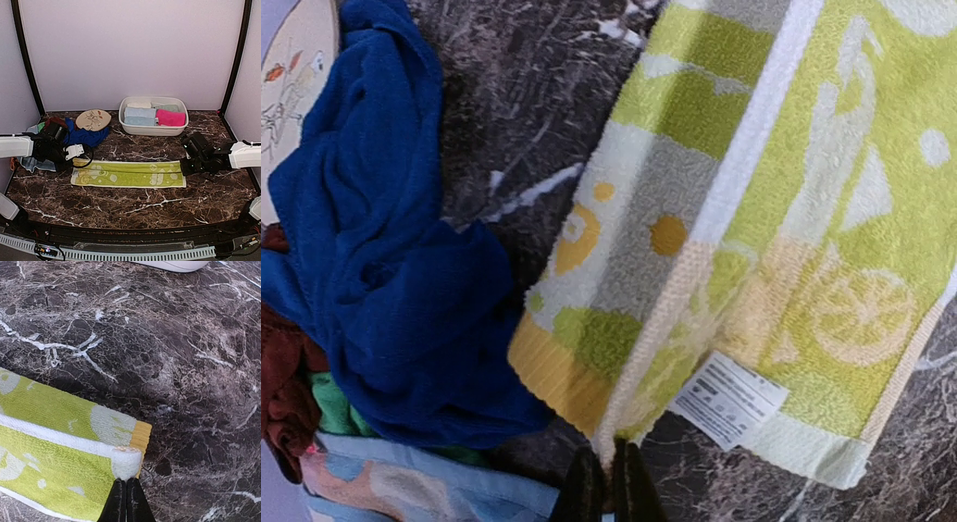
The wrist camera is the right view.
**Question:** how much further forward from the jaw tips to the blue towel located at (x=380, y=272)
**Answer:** The gripper's remaining advance to be level with the blue towel located at (x=380, y=272) is 75 millimetres.

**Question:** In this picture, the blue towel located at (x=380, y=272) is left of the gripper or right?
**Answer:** In this image, the blue towel located at (x=380, y=272) sits on the gripper's left.

